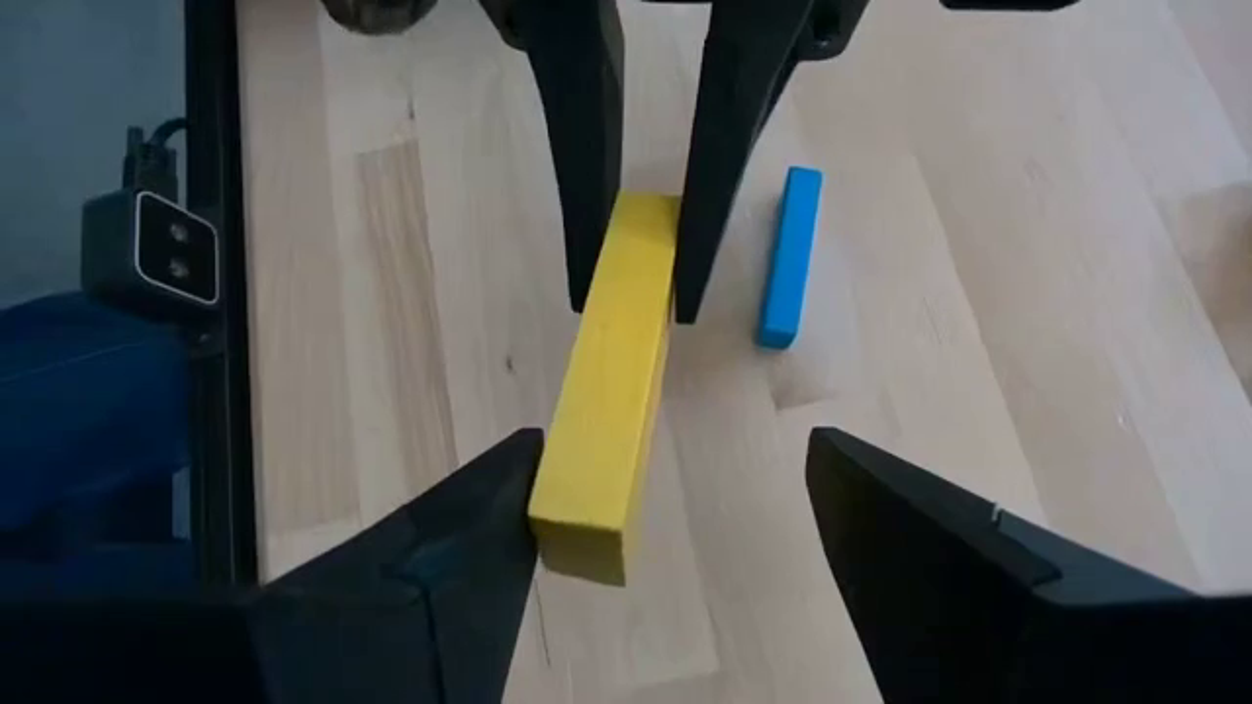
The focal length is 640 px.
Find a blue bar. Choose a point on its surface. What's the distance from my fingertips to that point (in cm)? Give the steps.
Where the fingertips would meet: pixel (682, 462), depth ≈ 10.9 cm
Blue bar: pixel (787, 255), depth ≈ 26.6 cm
Forward = object depth - fingertip depth = 26.6 - 10.9 = 15.7 cm
Right of the fingertips ≈ 5.9 cm
Down from the fingertips ≈ -6.0 cm
Distance = sqrt(forward^2 + right^2 + down^2) = sqrt(15.7^2 + 5.9^2 + (-6.0)^2) = 17.8 cm
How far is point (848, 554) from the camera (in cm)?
9.6
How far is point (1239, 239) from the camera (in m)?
0.27
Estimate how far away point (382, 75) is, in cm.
33.5
